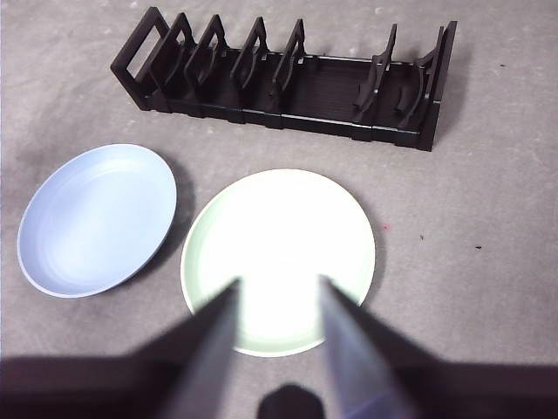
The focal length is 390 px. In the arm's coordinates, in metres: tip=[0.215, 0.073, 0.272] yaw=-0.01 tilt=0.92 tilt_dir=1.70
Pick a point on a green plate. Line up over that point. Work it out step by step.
Green plate: pixel (279, 253)
Going straight down, the gripper lands at: (332, 385)
Offset right in the image ≈ -0.050 m
Offset up in the image ≈ 0.130 m
Image right, in the arm's axes = (cos(yaw), sin(yaw)) = (cos(-0.01), sin(-0.01)) = (1.000, -0.010)
Image up, in the arm's axes = (-sin(yaw), cos(yaw)) = (0.010, 1.000)
Move = offset right × image right + offset up × image up = -0.050 × (1.000, -0.010) + 0.130 × (0.010, 1.000) = (-0.049, 0.131) m
Target = tip + move = (0.215, 0.073) + (-0.049, 0.131) = (0.166, 0.204) m
Length of the move = √((-0.049)² + 0.131²) = 0.140 m
Lined up before moving (within 0.02 m)? 0.140 ≥ 0.02, so no
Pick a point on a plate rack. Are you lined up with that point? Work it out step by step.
Plate rack: pixel (288, 78)
Going straight down, the gripper lands at: (332, 385)
Offset right in the image ≈ -0.036 m
Offset up in the image ≈ 0.354 m
Image right, in the arm's axes = (cos(yaw), sin(yaw)) = (cos(-0.01), sin(-0.01)) = (1.000, -0.010)
Image up, in the arm's axes = (-sin(yaw), cos(yaw)) = (0.010, 1.000)
Move = offset right × image right + offset up × image up = -0.036 × (1.000, -0.010) + 0.354 × (0.010, 1.000) = (-0.032, 0.354) m
Target = tip + move = (0.215, 0.073) + (-0.032, 0.354) = (0.183, 0.427) m
Length of the move = √((-0.032)² + 0.354²) = 0.355 m
Lined up (within 0.02 m)? 0.355 ≥ 0.02, so no
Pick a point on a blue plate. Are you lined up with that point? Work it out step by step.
Blue plate: pixel (98, 219)
Going straight down, the gripper lands at: (332, 385)
Offset right in the image ≈ -0.277 m
Offset up in the image ≈ 0.189 m
Image right, in the arm's axes = (cos(yaw), sin(yaw)) = (cos(-0.01), sin(-0.01)) = (1.000, -0.010)
Image up, in the arm's axes = (-sin(yaw), cos(yaw)) = (0.010, 1.000)
Move = offset right × image right + offset up × image up = -0.277 × (1.000, -0.010) + 0.189 × (0.010, 1.000) = (-0.275, 0.192) m
Target = tip + move = (0.215, 0.073) + (-0.275, 0.192) = (-0.060, 0.265) m
Length of the move = √((-0.275)² + 0.192²) = 0.335 m
Lined up (within 0.02 m)? 0.335 ≥ 0.02, so no
